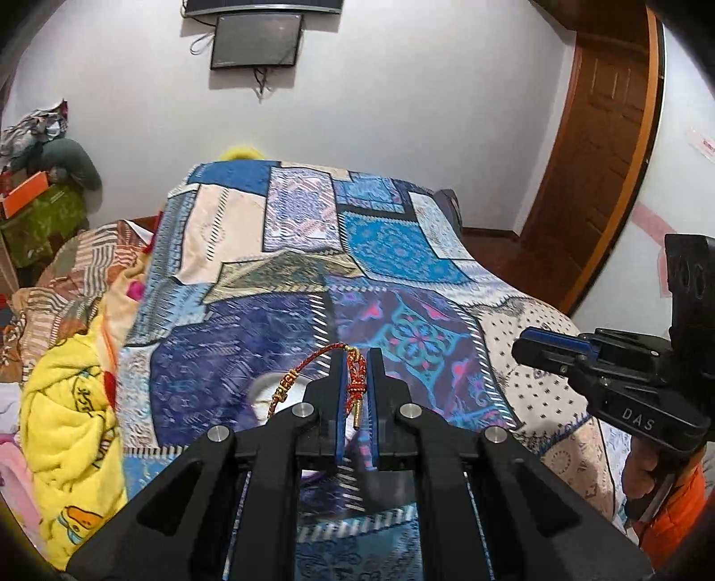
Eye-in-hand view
Depth to the patchwork bedspread at <393, 241>, please. -> about 638mm
Estimate how far from the lens the surface at <266, 233> is. -> about 551mm
How much distance separates the camera from the surface at <438, 147>? -> about 1433mm
Measure the straight-line distance from the patchwork bedspread at <393, 241> to the surface at <369, 332>. -> about 376mm
Tell me: the surface at <517, 395> or the surface at <278, 106>, which is nearer the camera? -> the surface at <517, 395>
